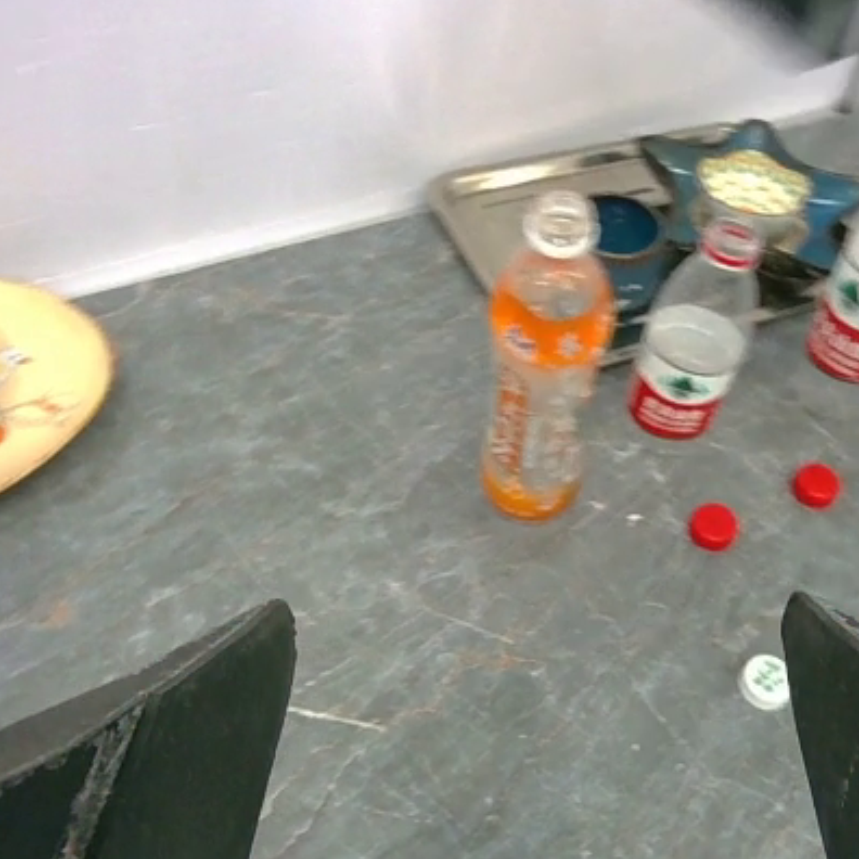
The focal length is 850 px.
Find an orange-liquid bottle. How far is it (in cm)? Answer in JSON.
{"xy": [552, 300], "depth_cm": 40.2}
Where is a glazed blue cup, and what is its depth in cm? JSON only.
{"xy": [634, 250], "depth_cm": 66.8}
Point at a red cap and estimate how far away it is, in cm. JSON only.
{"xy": [712, 523], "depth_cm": 55.0}
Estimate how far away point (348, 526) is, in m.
0.535
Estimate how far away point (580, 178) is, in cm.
77.6
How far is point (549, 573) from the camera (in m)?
0.529
